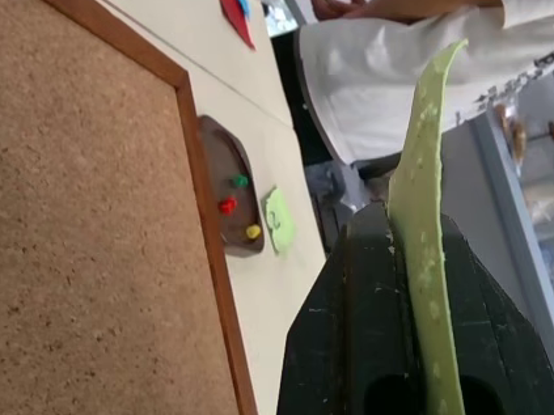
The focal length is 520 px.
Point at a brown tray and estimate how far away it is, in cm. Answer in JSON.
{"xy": [223, 159], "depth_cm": 35.5}
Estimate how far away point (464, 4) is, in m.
0.88
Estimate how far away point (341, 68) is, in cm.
90.2
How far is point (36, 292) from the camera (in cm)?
15.3
